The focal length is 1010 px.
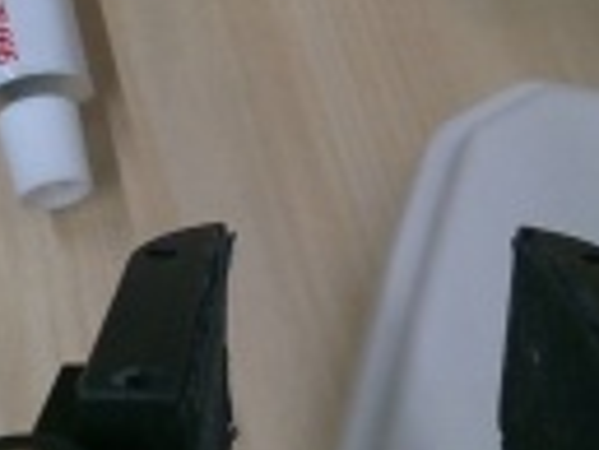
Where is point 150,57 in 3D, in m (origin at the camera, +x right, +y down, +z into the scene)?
(-0.029, -0.033, 0.197)

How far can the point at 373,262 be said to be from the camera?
0.615ft

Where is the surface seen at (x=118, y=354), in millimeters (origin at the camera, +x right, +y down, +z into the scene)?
(-14, 10, 78)

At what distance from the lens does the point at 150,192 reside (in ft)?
0.62

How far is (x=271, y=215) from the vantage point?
189 mm

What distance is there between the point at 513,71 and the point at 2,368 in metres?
0.11

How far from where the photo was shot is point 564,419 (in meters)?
0.09

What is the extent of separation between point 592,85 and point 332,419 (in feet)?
0.27

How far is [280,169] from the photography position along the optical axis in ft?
0.63

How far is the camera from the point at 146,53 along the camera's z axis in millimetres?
197

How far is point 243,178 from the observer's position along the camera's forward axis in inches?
7.50

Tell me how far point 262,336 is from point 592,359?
0.11 m

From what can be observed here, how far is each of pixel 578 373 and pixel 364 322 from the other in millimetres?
100

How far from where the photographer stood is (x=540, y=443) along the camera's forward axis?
0.09 metres

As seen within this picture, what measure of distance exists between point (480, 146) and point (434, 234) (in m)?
0.02

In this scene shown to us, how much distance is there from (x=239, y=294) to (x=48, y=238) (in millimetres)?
37

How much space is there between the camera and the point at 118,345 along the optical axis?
0.08m

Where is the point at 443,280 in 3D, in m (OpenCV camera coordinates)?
(0.022, 0.009, 0.159)
